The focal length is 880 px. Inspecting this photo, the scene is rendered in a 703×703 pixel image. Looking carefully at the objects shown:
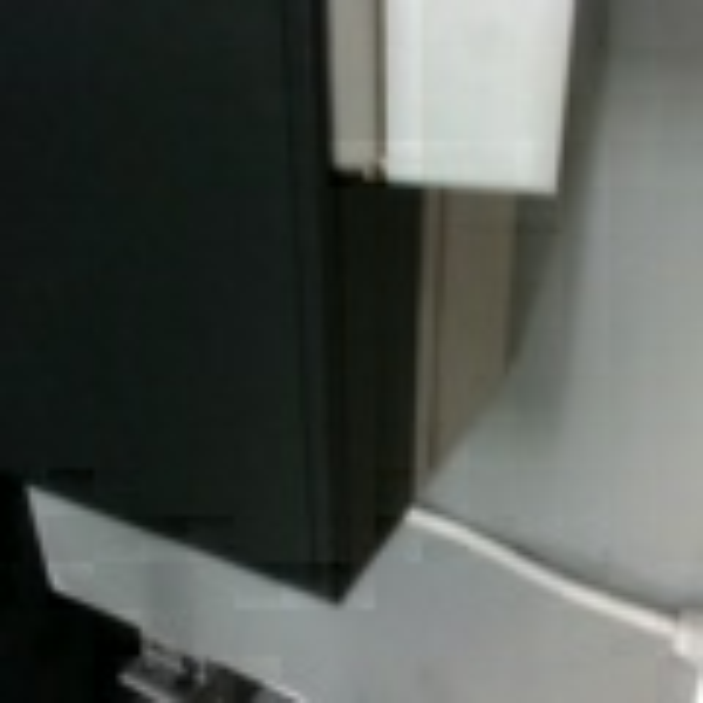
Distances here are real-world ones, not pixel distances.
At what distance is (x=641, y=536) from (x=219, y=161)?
0.205 meters

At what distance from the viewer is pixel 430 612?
0.375 m

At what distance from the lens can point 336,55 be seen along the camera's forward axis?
0.156 meters

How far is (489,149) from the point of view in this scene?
0.151 metres

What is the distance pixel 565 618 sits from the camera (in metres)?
0.341

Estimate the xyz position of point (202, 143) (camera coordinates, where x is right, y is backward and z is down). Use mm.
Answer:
(-35, -170, -46)

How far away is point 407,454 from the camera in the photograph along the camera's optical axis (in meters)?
0.232

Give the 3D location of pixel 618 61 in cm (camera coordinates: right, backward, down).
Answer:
(6.4, -24.3, -8.8)

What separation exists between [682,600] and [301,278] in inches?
8.01

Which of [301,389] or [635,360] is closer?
[301,389]

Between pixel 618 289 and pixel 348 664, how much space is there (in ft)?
0.759

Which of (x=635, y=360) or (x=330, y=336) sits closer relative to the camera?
(x=330, y=336)

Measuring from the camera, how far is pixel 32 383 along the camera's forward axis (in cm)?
23.0

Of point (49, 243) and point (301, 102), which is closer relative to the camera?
point (301, 102)

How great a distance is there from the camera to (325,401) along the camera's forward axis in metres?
0.188

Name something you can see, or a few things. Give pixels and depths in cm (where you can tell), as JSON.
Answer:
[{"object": "white block", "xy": [454, 90], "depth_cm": 14.9}, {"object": "white cable", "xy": [541, 577]}]

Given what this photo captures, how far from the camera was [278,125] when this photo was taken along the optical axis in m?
0.162

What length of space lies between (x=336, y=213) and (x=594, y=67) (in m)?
0.115
